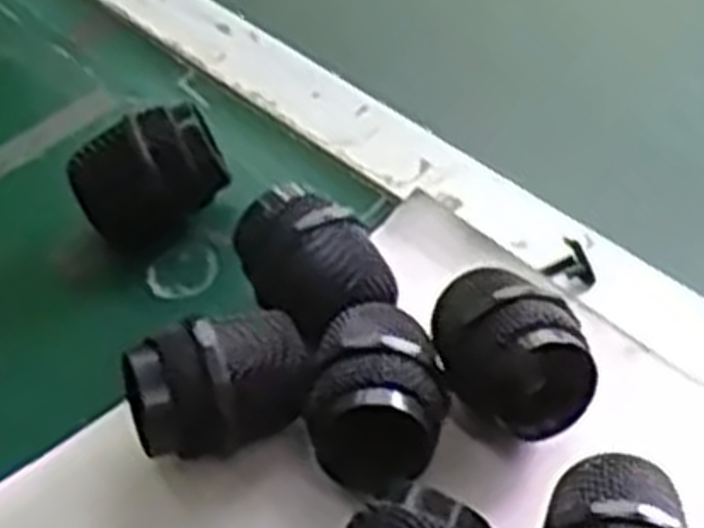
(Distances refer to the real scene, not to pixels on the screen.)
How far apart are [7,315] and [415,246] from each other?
172mm

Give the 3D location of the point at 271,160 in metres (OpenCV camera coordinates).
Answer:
(-0.035, -0.046, 0.584)

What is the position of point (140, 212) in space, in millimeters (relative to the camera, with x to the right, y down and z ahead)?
(-85, -21, 529)

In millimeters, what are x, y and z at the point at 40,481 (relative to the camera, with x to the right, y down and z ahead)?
(-112, 78, 469)

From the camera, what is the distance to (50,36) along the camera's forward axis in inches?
27.93

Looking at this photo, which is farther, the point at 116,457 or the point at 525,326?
the point at 116,457

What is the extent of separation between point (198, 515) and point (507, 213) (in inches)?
7.05

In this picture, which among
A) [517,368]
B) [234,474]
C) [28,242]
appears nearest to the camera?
[517,368]

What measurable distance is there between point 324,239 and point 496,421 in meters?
0.10

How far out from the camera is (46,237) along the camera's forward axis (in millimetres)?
566

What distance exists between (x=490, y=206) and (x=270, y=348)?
0.441 feet

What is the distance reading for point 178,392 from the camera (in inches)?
17.19

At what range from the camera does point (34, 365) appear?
51.6cm

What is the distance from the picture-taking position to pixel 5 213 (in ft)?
1.92

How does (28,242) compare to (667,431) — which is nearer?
(667,431)

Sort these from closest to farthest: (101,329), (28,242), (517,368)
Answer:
(517,368) → (101,329) → (28,242)

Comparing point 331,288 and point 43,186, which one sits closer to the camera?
point 331,288

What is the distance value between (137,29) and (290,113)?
12.0 centimetres

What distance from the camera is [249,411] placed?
1.451 ft

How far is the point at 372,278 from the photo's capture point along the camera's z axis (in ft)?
1.56

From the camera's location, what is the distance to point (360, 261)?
1.558 ft

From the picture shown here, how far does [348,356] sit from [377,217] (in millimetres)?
126

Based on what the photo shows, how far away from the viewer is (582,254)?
0.49 metres
